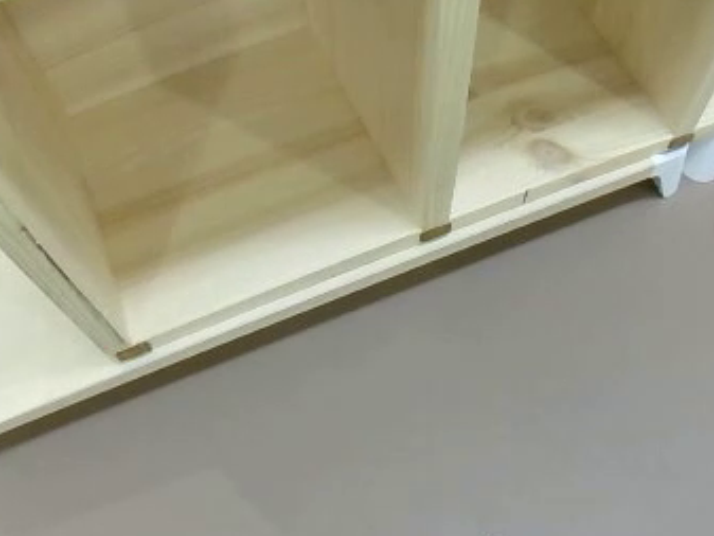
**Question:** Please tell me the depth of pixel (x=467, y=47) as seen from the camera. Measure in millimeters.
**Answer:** Approx. 315 millimeters

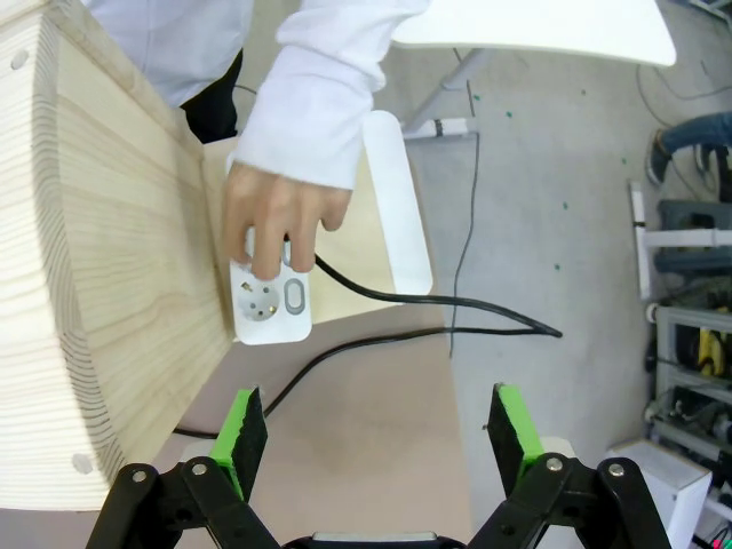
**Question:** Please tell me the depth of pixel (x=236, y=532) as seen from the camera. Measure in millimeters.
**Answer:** Approx. 70 millimeters

